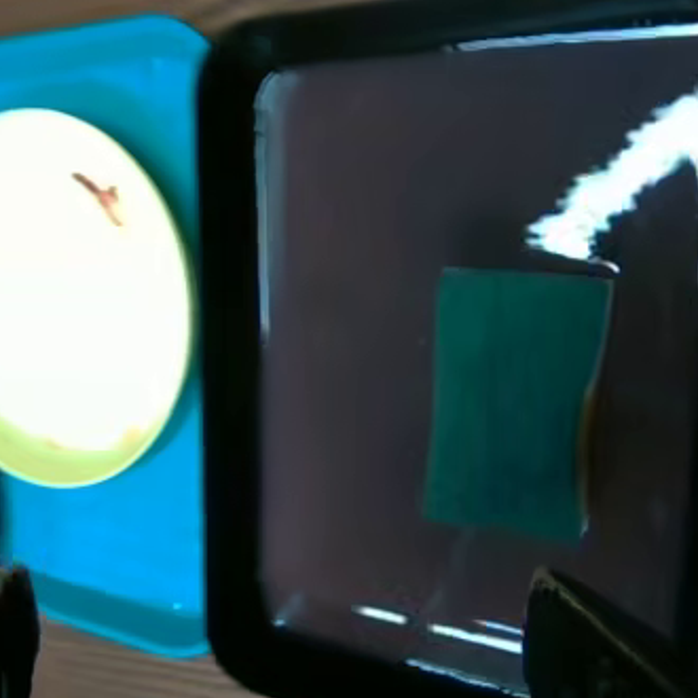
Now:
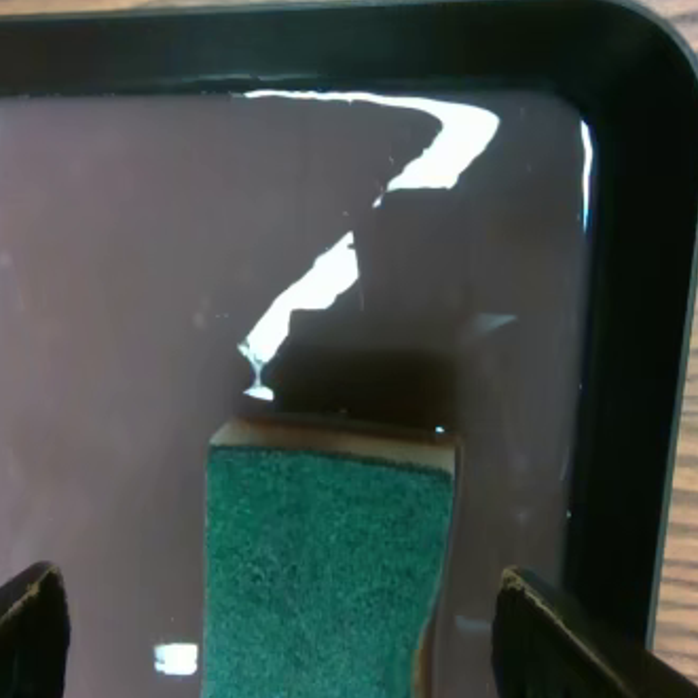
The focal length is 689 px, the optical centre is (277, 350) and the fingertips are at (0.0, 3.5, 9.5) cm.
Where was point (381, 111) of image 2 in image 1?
[570, 48]
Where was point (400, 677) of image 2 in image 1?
[567, 427]
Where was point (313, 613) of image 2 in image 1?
[507, 383]
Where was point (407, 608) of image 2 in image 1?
[573, 378]
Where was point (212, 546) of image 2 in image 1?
[440, 339]
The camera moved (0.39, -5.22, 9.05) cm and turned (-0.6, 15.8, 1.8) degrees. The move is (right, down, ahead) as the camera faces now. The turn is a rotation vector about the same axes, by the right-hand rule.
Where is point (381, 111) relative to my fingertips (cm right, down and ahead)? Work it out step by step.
Same point in image 1: (570, 48)
Lens distortion: small
With the camera's turn undone = (570, 48) rotated by (0.6, -15.8, -1.8) degrees = (356, 56)
Shift in y = 56 - 111 = -55 px
Pixels from centre = 56 - 350 = -294 px
Depth = (focal length * move down - pixels from centre * move ahead) / shift = (689 * (-5.22) - (-294) * 9.05) / (-55) = (-3596.58 - (-2660.7)) / (-55) = -935.88 / (-55) = 17.0 cm
Right of the camera = (x - centre x) * depth / focal length = (381 - 277) * 17.0 / 689 = 2.6 cm
Down from the camera = (y - centre y) * depth / focal length = (111 - 350) * 17.0 / 689 = -5.9 cm
From the fingertips = (right, down, depth) - fingertips = (2.6, -5.9, 17.0) - (0.0, 3.5, 9.5) = (2.6, -9.4, 7.5) cm
If I closed now, would that point be between the fingertips? no
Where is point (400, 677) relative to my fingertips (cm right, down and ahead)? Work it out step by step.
Same point in image 1: (567, 427)
Lens distortion: small
With the camera's turn undone = (567, 427) rotated by (0.6, -15.8, -1.8) degrees = (364, 409)
Shift in y = 409 - 677 = -268 px
Pixels from centre = 409 - 350 = 59 px
Depth = (focal length * move down - pixels from centre * move ahead) / shift = (689 * (-5.22) - 59 * 9.05) / (-268) = (-3596.58 - 533.95) / (-268) = -4130.53 / (-268) = 15.4 cm
Right of the camera = (x - centre x) * depth / focal length = (400 - 277) * 15.4 / 689 = 2.7 cm
Down from the camera = (y - centre y) * depth / focal length = (677 - 350) * 15.4 / 689 = 7.3 cm
From the fingertips = (right, down, depth) - fingertips = (2.7, 7.3, 15.4) - (0.0, 3.5, 9.5) = (2.7, 3.8, 5.9) cm
If I closed now, would that point be between the fingertips? no
